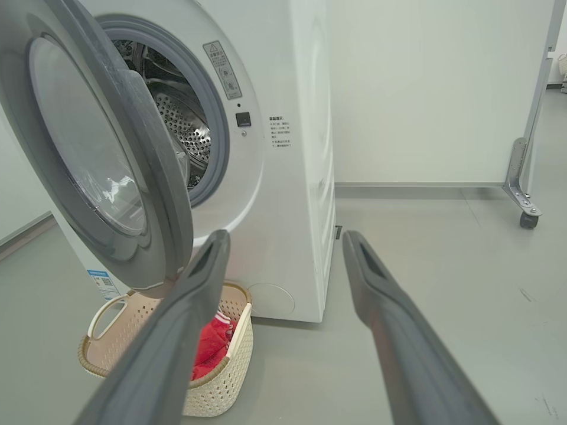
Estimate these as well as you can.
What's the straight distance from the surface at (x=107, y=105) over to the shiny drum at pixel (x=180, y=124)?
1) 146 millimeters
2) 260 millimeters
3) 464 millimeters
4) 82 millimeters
2) 260 millimeters
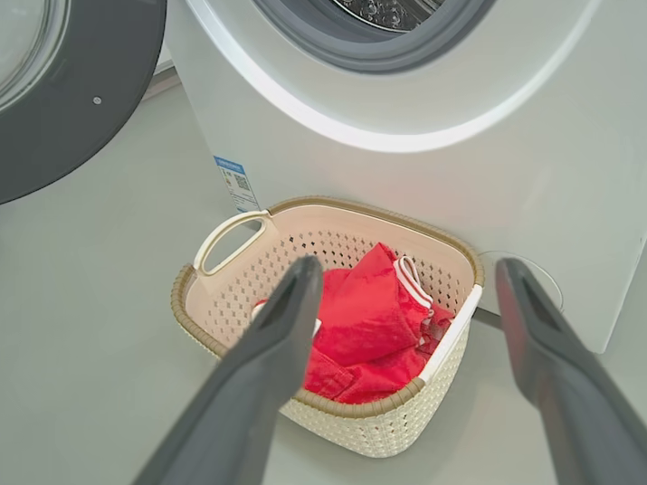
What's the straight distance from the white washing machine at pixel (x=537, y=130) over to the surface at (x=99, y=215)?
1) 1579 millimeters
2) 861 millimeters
2) 861 millimeters
